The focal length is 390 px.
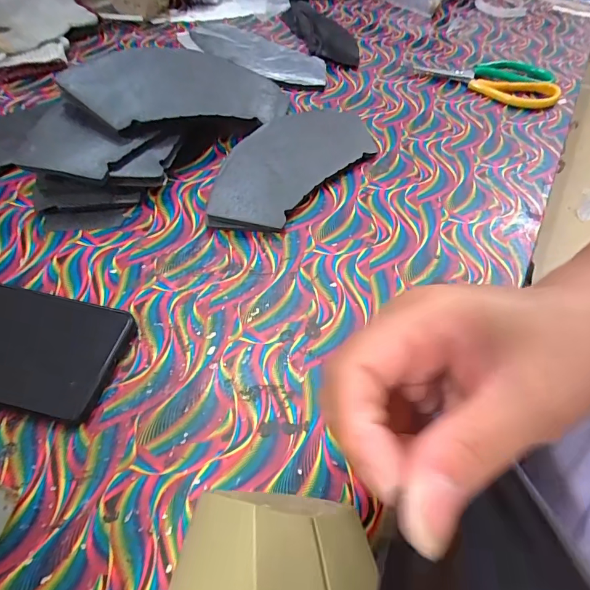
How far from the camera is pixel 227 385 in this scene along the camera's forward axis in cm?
25.3

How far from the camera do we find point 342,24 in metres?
0.61

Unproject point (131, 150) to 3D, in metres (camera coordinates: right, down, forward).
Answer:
(-0.140, -0.124, 0.337)

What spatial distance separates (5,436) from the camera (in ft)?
0.76

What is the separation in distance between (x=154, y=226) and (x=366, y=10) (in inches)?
21.87

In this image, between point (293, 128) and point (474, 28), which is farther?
point (474, 28)

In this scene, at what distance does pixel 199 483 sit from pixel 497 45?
0.70m

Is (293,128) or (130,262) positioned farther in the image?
(293,128)

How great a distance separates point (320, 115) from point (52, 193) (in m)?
0.27

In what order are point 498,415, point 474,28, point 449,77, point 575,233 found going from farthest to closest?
1. point 575,233
2. point 474,28
3. point 449,77
4. point 498,415

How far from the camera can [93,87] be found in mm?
330

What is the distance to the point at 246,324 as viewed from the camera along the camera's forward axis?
11.10 inches

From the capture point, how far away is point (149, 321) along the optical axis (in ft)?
0.92

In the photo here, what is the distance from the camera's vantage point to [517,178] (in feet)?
1.30

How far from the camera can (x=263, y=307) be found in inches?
11.44

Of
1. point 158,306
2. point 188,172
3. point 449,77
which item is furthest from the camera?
point 449,77

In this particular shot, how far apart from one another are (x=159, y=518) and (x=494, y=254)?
12.27 inches

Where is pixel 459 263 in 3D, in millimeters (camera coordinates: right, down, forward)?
(136, -26, 324)

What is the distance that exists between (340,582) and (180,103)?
0.38 meters

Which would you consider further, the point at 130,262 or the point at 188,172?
the point at 188,172

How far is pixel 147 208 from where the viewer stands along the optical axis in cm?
34.5

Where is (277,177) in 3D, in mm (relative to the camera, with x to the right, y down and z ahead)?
(-16, -107, 358)

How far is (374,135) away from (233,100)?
0.502ft
